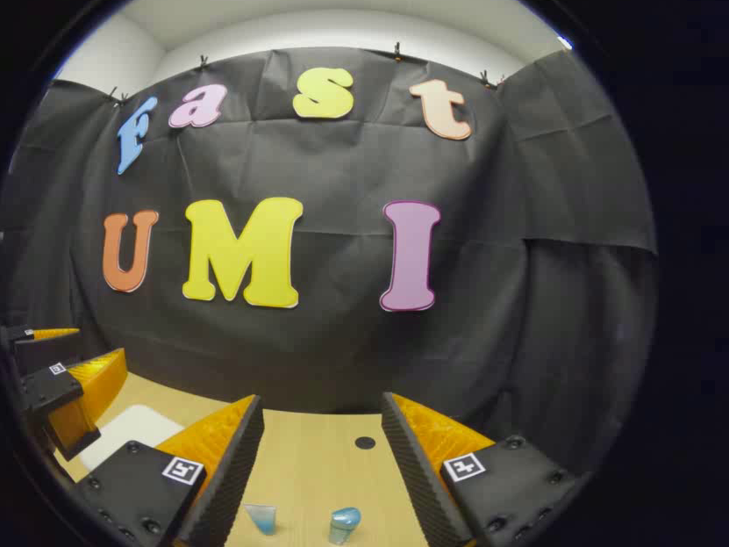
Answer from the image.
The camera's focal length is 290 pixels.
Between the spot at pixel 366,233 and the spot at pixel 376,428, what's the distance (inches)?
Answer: 24.3 inches.
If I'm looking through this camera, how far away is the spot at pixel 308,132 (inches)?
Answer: 29.7 inches.
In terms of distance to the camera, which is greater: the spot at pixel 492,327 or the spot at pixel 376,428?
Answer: The spot at pixel 492,327.
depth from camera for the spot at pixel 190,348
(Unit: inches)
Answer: 28.4 inches.
